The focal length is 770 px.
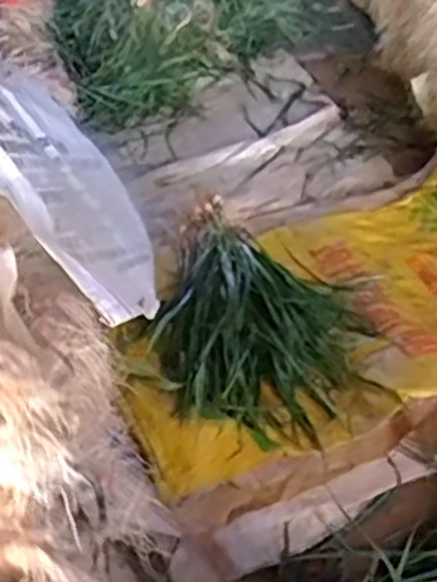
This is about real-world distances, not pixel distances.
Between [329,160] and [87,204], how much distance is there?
0.874 meters

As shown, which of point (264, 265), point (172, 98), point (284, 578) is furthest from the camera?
point (172, 98)

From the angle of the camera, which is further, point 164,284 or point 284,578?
point 164,284

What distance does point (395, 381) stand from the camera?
1.058 meters

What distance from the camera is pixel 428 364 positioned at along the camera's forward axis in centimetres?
108.8

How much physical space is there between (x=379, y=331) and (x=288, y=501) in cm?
31.5

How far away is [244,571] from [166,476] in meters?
0.153

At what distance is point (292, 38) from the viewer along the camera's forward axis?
2.113m

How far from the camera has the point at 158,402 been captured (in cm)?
103.9

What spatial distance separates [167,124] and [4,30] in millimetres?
408

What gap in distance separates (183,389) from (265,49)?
127.0cm

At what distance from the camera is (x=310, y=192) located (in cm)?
159.2

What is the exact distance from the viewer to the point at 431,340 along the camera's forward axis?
44.65 inches

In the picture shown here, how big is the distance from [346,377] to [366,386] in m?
0.033

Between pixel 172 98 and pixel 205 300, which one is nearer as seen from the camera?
pixel 205 300

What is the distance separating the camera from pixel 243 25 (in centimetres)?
208.5

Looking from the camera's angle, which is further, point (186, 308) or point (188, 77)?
point (188, 77)

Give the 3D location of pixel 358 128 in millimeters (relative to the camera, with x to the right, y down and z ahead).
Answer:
(316, -364, 1792)

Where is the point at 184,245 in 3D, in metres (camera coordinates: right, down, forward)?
(-0.058, -0.076, 1.355)

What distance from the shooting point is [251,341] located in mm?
1109

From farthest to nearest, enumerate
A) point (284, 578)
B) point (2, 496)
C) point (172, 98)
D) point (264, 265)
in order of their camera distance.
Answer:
point (172, 98) > point (264, 265) > point (284, 578) > point (2, 496)

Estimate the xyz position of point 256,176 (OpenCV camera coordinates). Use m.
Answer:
(0.078, -0.234, 1.631)

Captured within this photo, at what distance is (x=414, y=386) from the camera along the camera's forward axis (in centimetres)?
104.0
